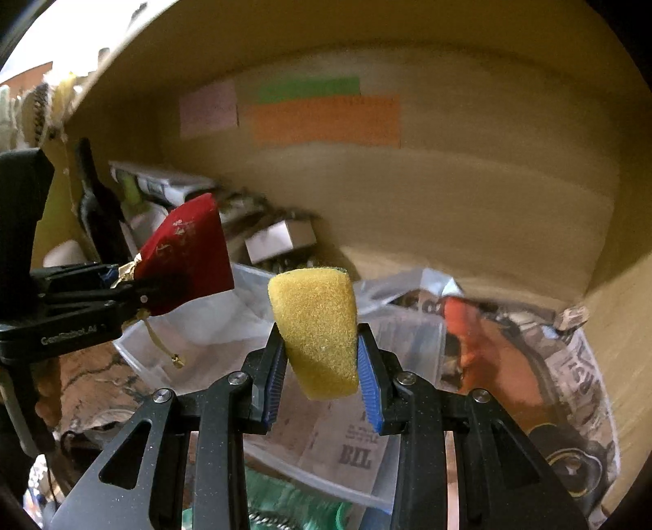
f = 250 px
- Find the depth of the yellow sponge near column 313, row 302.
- 108 millimetres.
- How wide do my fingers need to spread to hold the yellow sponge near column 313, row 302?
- 32 millimetres.
